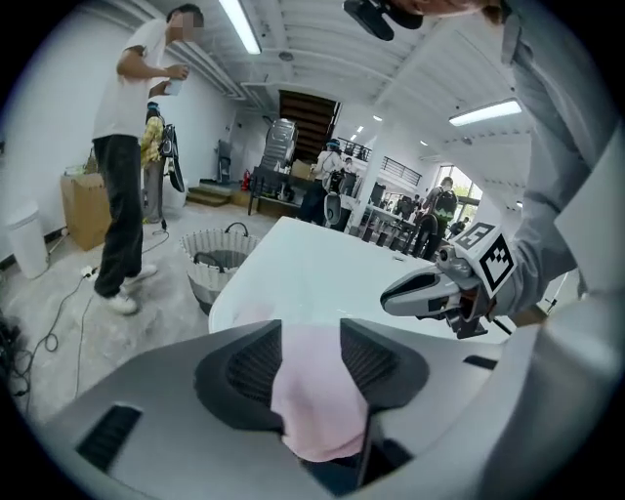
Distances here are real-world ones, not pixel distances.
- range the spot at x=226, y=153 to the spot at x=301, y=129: 6.8 feet.
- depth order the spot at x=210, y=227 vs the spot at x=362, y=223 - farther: The spot at x=362, y=223.
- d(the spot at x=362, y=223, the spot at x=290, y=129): 8.2 feet.
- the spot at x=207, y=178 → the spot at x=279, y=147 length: 6.5 feet.
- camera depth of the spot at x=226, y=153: 10.3 feet.
